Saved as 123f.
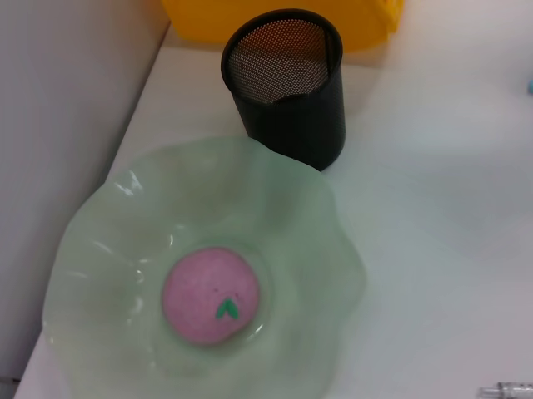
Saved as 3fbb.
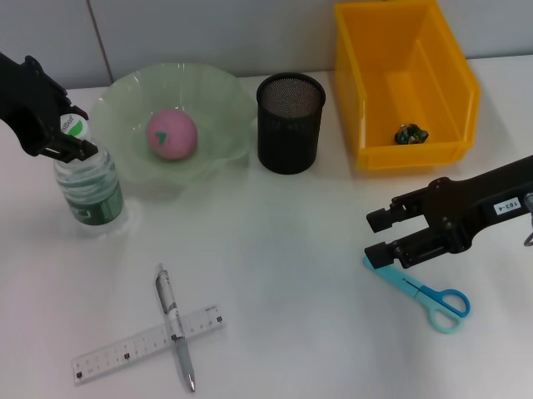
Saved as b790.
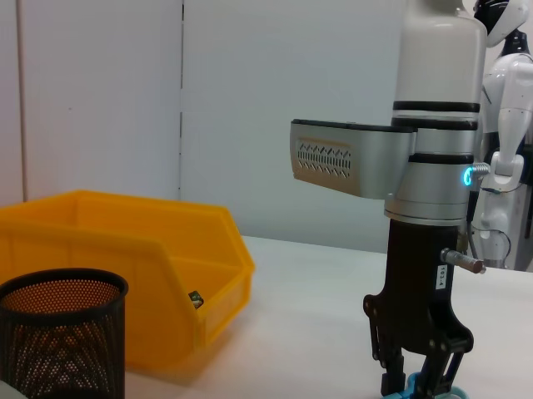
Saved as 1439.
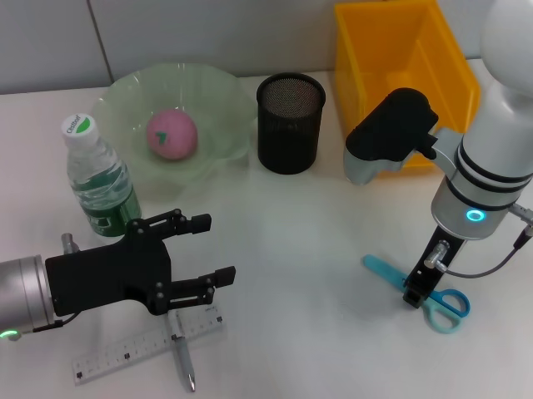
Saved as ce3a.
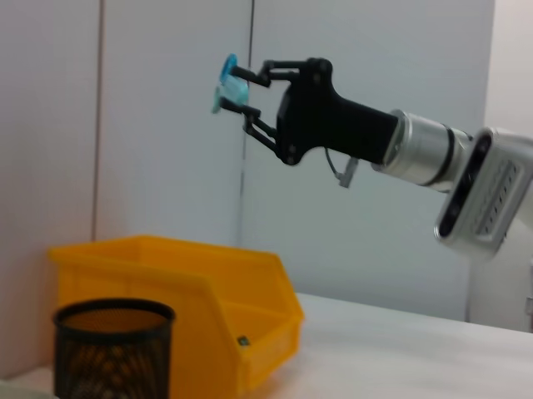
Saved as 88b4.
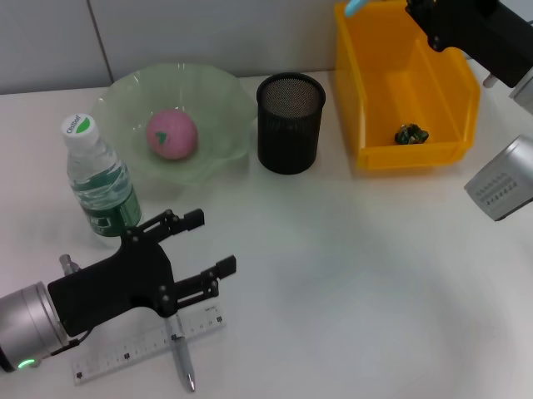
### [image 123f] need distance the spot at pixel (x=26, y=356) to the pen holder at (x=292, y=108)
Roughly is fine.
about 29 centimeters

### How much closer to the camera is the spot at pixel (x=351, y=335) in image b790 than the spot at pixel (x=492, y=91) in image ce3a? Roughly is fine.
191 centimeters

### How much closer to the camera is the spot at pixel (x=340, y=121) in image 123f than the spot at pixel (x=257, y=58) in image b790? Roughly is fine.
47 centimeters

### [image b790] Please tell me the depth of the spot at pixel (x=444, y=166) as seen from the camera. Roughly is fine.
about 33 centimeters

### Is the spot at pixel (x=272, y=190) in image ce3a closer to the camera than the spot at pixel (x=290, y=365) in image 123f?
no

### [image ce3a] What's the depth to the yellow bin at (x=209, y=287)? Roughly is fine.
about 42 centimeters

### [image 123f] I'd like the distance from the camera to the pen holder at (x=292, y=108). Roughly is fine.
about 33 centimeters

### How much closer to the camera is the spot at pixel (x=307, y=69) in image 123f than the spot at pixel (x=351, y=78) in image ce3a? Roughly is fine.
47 centimeters

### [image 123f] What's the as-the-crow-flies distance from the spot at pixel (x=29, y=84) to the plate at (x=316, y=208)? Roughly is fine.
about 22 centimeters

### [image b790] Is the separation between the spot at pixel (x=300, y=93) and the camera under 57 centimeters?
no

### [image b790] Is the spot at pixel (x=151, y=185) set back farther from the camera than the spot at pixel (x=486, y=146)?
no

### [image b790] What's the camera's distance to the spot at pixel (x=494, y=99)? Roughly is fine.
about 186 centimeters

